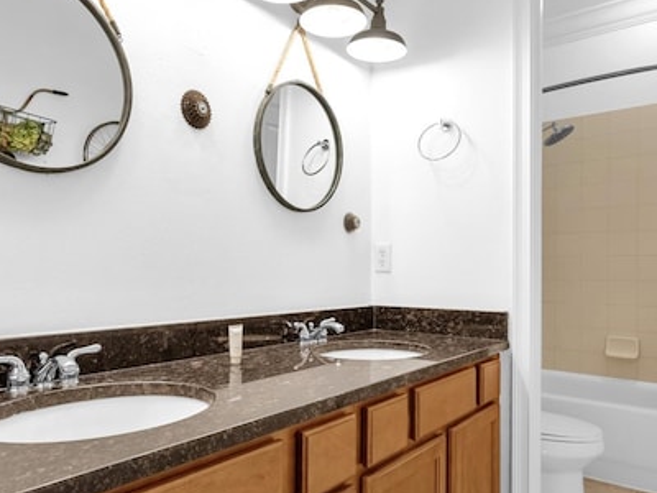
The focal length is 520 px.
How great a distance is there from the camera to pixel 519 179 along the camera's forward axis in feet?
6.45

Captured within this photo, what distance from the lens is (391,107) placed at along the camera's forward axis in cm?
231

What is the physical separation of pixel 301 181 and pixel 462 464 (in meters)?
1.10

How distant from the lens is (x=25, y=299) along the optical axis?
3.66 feet

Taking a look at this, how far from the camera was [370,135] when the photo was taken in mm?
2348

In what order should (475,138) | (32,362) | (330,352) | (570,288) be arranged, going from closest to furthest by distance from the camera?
(32,362) → (330,352) → (475,138) → (570,288)

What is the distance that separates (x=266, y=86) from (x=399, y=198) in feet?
2.52

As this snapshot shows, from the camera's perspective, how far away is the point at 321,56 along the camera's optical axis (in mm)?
2088

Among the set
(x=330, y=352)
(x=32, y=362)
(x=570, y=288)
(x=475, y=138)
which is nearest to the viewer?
(x=32, y=362)

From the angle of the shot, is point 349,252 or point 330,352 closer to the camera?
point 330,352

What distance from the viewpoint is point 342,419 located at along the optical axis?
1.10 meters

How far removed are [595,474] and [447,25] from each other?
234 centimetres

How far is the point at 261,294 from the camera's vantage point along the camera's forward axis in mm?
1742

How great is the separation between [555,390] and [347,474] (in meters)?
2.60

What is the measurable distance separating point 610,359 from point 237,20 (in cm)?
284

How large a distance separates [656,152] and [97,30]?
3.06 metres

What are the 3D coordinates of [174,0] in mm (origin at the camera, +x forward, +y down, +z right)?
(1501, -702, -443)

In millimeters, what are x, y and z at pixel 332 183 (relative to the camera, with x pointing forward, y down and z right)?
(2082, -248, 12)

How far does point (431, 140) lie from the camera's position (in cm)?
220

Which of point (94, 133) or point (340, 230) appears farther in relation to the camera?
point (340, 230)

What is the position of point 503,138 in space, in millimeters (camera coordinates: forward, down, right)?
(2015, -396, 644)

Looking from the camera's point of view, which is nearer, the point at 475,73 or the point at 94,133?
the point at 94,133

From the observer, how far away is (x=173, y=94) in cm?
148
